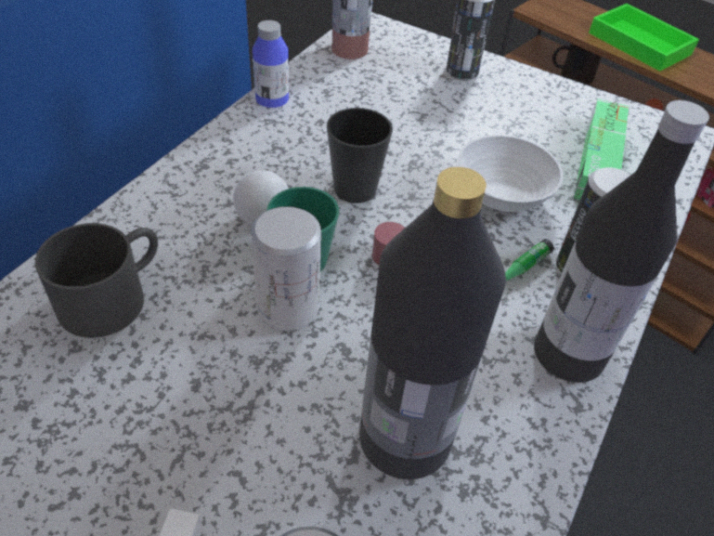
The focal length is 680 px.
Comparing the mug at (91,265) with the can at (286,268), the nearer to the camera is the can.
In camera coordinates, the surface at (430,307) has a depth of 43.9 centimeters.
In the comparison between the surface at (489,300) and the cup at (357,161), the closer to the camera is the surface at (489,300).
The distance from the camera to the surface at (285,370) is 68.3 centimeters.
